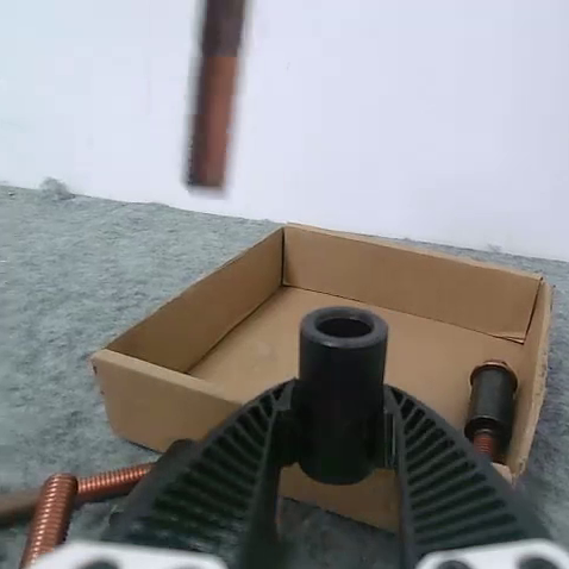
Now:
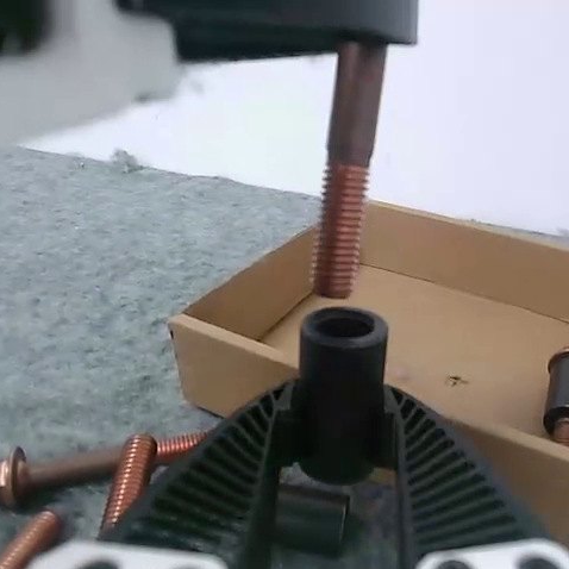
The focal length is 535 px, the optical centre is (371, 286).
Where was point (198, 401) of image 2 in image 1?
[127, 436]
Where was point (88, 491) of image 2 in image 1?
[11, 533]
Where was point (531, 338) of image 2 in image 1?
[457, 353]
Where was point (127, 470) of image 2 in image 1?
[47, 510]
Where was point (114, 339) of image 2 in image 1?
[41, 376]
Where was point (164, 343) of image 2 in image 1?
[92, 377]
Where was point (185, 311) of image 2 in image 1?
[108, 345]
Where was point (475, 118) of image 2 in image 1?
[403, 142]
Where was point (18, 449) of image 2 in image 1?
out of view
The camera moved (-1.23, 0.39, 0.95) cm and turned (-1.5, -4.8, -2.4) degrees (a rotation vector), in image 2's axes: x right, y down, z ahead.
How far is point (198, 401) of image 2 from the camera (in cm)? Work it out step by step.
Match in image 1: (127, 436)
Lens distortion: small
With the camera's turn undone = (127, 436) rotated by (1.5, 4.8, 2.4) degrees = (175, 407)
Disparity in x = 175 - 198 = -23 px
Pixels from centre = 175 - 371 = -196 px
Depth = (focal length * move right - pixels from centre * move ahead) / disparity = (535 * (-1.23) - (-196) * 0.95) / (-23) = (-658.05 - (-186.2)) / (-23) = -471.85 / (-23) = 20.5 cm
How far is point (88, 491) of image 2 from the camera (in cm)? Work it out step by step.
Match in image 1: (11, 533)
Lens distortion: small
With the camera's turn undone = (11, 533) rotated by (1.5, 4.8, 2.4) degrees = (67, 491)
Disparity in x = 67 - 88 = -21 px
Pixels from centre = 67 - 371 = -304 px
Depth = (focal length * move right - pixels from centre * move ahead) / disparity = (535 * (-1.23) - (-304) * 0.95) / (-21) = (-658.05 - (-288.8)) / (-21) = -369.25 / (-21) = 17.6 cm
